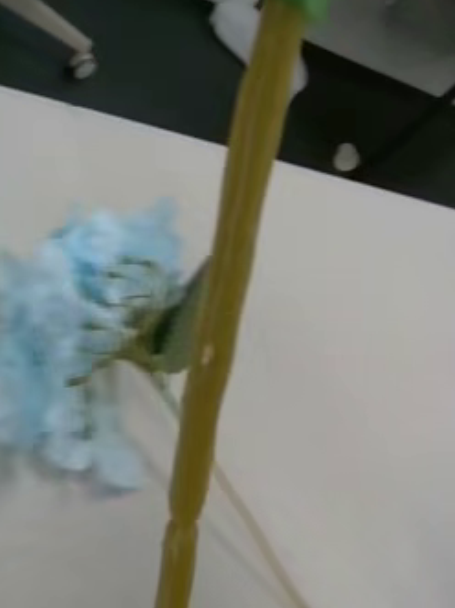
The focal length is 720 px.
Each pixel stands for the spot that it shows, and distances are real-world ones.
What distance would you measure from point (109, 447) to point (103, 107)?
5.033 feet

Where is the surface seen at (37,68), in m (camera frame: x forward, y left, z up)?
(1.724, 0.450, 0.552)

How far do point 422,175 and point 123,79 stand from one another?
1275mm

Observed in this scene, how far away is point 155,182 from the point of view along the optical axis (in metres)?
0.554

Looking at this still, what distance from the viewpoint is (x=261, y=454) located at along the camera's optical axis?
47.1 cm

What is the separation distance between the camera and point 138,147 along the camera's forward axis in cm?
56.6

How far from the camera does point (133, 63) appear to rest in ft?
6.507

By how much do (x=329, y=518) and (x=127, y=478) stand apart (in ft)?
0.528

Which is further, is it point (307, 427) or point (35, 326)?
point (307, 427)

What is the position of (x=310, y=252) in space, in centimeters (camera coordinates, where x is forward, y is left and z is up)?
(64.1, -7.2, 4.4)

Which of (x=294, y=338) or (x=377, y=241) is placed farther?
(x=377, y=241)

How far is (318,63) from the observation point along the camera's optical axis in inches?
106.99

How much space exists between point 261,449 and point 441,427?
221 millimetres

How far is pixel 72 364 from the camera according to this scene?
34.2 cm

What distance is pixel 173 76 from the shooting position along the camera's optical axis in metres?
2.076

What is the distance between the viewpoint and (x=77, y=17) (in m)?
1.935

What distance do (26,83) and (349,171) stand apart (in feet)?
3.659

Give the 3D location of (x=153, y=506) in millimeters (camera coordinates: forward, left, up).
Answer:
(396, 42, -114)

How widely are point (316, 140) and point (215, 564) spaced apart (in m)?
2.141

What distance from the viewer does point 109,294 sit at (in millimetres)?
362

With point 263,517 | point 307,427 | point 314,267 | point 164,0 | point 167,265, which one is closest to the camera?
point 167,265

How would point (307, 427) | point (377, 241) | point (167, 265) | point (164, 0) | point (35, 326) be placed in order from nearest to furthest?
point (35, 326)
point (167, 265)
point (307, 427)
point (377, 241)
point (164, 0)
